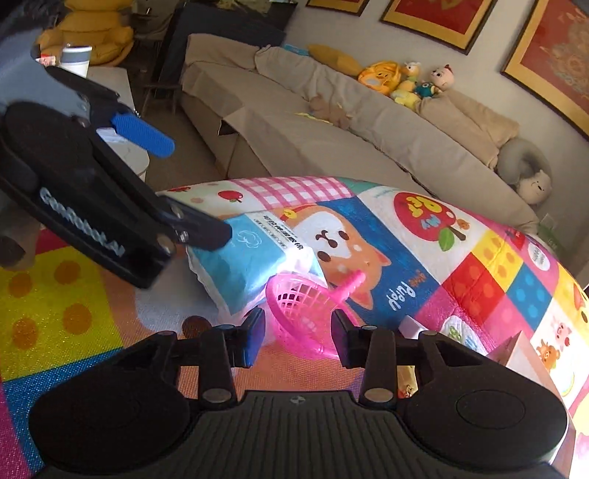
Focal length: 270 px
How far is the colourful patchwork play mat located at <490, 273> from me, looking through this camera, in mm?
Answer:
387 mm.
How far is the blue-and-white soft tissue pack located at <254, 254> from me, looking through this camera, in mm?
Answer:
190 mm.
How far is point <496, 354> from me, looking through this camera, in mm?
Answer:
242 mm.
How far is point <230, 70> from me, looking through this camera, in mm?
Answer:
1599 mm.
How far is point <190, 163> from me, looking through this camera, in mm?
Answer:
1306 mm.
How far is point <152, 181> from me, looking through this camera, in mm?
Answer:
1094 mm.
